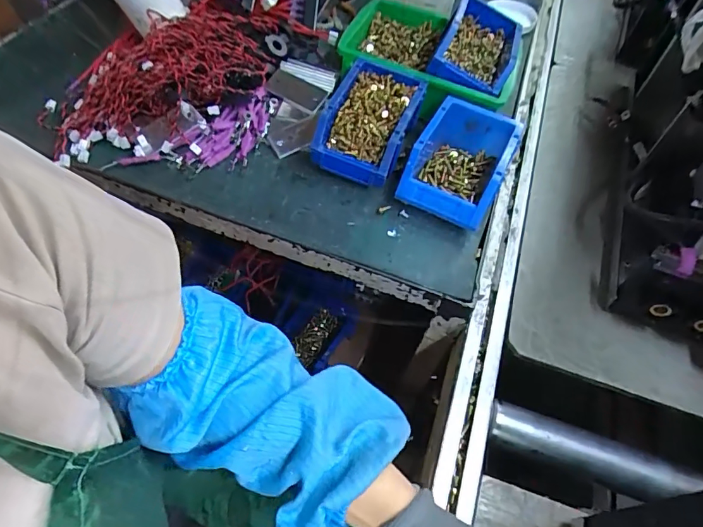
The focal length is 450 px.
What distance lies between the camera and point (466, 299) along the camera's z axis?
49.9 centimetres

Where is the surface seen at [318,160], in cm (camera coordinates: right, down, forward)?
(-4.1, -13.1, 57.3)

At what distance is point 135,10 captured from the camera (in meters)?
0.625

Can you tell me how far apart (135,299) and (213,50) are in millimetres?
484

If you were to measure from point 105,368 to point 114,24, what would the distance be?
664 mm

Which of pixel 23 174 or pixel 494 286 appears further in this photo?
pixel 494 286

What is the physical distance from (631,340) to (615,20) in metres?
0.850

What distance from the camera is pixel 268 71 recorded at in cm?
65.8

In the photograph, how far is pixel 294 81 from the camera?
25.86 inches

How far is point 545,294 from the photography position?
55.3 centimetres

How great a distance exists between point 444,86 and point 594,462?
48.6cm

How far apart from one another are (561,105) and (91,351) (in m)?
0.796

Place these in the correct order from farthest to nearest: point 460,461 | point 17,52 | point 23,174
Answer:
point 17,52 > point 460,461 > point 23,174

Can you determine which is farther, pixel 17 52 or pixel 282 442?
pixel 17 52

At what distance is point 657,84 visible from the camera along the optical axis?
0.705 meters

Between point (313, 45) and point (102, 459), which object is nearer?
point (102, 459)

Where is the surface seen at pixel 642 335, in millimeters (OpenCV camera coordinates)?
(335, 83, 521)

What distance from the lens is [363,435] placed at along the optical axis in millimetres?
321

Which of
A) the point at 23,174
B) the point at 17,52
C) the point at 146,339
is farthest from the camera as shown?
the point at 17,52

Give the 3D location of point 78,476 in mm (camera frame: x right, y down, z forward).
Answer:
(-125, 98, 208)

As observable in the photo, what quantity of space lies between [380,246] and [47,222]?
1.245 ft

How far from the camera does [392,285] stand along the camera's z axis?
52.3 centimetres

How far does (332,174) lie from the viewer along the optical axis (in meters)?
0.576
